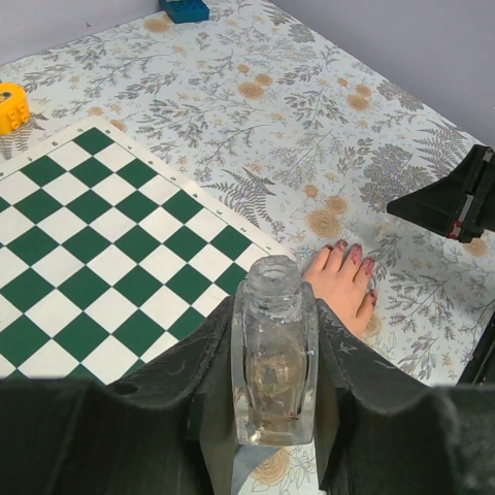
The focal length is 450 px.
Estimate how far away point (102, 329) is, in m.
0.43
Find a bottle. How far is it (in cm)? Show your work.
Pixel: (274, 322)
Edge pixels: (274, 256), (274, 444)
Span in the image = 444 − 256 = 188 px
Actual span ≈ 5.0 cm
Distance from the camera = focal length × actual span ÷ span in the image = 450 × 5.0 ÷ 188 = 12.0 cm
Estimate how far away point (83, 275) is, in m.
0.45
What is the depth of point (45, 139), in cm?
54.0
